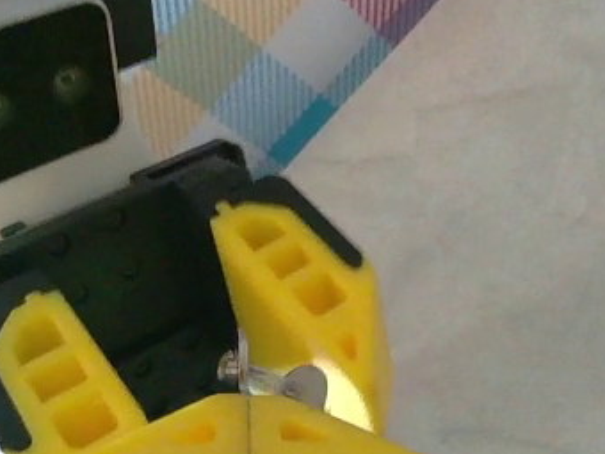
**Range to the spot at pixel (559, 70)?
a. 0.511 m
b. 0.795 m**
a. 0.511 m

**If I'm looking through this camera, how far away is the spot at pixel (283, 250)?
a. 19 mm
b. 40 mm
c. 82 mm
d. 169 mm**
d. 169 mm

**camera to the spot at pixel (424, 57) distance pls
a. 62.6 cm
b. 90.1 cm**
a. 62.6 cm

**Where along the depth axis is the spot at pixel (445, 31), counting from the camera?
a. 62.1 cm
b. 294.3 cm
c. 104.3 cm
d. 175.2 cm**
a. 62.1 cm

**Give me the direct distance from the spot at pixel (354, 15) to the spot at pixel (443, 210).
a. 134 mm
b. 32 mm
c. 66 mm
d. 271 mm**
d. 271 mm

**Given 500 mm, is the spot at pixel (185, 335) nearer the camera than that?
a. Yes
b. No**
a. Yes

